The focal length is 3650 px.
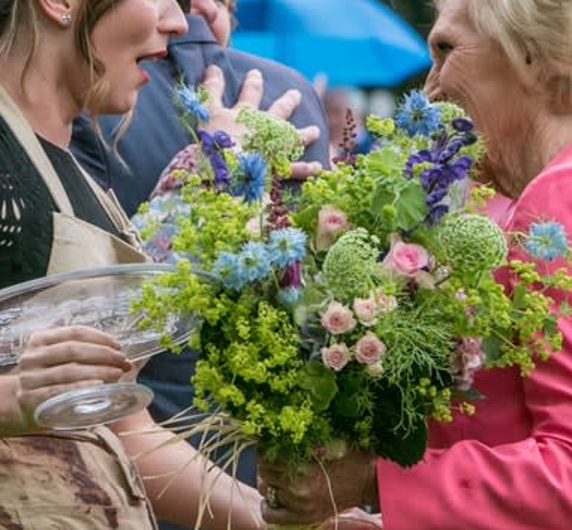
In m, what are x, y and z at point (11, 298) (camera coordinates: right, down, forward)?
(-0.43, 0.05, 5.69)

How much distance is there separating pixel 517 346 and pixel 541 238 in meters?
0.28

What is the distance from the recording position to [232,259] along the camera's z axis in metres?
5.66

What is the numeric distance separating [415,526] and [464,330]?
1.57 ft

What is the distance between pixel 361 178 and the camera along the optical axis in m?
5.87

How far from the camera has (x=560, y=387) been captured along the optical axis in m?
5.99

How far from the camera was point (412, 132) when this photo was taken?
19.8 ft

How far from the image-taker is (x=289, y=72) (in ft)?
30.7

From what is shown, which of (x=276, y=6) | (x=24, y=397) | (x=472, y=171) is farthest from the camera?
(x=276, y=6)

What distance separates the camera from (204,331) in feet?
19.2

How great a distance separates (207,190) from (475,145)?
0.45 m

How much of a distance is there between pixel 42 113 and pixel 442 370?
44.3 inches

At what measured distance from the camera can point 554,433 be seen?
236 inches

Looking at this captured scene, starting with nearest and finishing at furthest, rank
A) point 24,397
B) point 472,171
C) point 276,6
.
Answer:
point 24,397, point 472,171, point 276,6

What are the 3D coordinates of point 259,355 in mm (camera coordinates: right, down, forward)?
(-41, 142, 5725)

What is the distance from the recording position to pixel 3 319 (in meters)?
5.80

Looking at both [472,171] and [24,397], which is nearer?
[24,397]

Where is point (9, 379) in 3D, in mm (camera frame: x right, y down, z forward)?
(-430, 178, 5676)

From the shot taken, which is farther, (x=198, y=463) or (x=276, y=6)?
(x=276, y=6)

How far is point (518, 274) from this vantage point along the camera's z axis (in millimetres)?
5889

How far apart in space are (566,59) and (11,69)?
1.00 m

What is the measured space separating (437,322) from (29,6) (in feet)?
3.91
